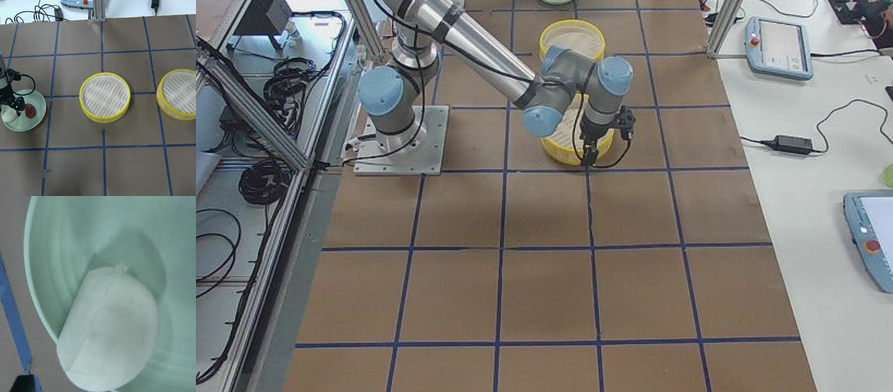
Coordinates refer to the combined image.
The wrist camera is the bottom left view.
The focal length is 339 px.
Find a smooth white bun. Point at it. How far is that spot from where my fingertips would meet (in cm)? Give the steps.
Where the fingertips would meet: pixel (130, 384), depth ≈ 16.0 cm
Smooth white bun: pixel (110, 332), depth ≈ 16.6 cm
Forward = object depth − fingertip depth = 16.6 − 16.0 = 0.6 cm
Right of the fingertips ≈ -1.0 cm
Down from the fingertips ≈ -2.4 cm
Total distance = √(forward² + right² + down²) = √(0.6² + (-1.0)² + (-2.4)²) = 2.7 cm
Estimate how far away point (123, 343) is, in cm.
16.8
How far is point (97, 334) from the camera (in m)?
0.17
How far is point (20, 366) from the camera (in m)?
0.25
